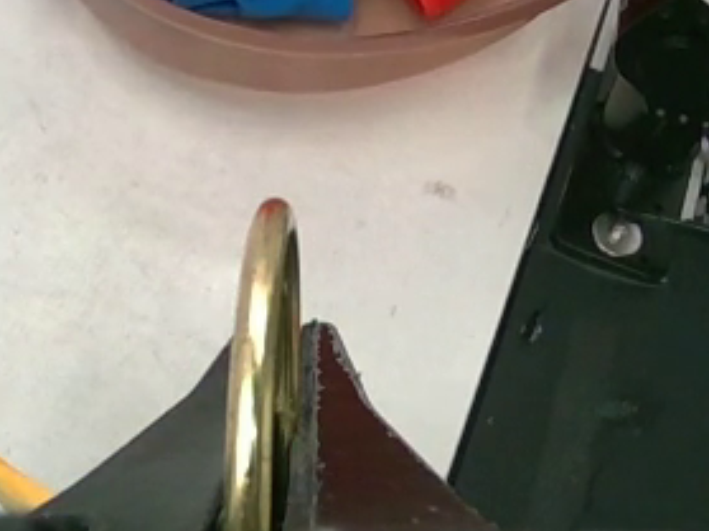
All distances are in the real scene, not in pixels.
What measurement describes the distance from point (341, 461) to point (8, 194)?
0.515 metres

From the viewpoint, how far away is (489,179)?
60.7 cm

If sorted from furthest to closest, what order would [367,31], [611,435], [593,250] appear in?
[367,31], [593,250], [611,435]

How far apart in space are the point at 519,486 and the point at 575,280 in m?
0.128

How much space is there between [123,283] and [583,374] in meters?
0.256

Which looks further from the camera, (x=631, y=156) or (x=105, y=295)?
(x=631, y=156)

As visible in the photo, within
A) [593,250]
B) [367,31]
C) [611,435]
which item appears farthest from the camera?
[367,31]

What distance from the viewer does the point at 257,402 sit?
0.104 metres

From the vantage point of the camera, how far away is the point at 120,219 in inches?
22.19

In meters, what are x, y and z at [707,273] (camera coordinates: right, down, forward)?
(0.207, 0.004, 0.591)

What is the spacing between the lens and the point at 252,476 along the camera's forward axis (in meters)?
0.087

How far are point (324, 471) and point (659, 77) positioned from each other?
0.481m

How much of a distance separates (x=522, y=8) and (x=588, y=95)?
0.138 metres

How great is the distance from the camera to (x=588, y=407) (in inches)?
21.39

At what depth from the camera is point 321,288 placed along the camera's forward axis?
55.9 cm

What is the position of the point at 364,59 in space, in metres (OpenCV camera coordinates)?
(0.005, -0.112, 0.542)

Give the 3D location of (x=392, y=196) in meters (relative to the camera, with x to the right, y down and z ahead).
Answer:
(0.022, -0.041, 0.593)

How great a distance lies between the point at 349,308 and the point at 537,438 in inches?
4.79

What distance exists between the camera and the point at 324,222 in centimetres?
57.9

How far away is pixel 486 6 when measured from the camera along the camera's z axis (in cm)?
64.3

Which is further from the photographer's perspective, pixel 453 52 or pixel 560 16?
pixel 560 16

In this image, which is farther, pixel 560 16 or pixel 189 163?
pixel 560 16

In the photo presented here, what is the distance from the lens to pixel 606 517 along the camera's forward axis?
1.688ft
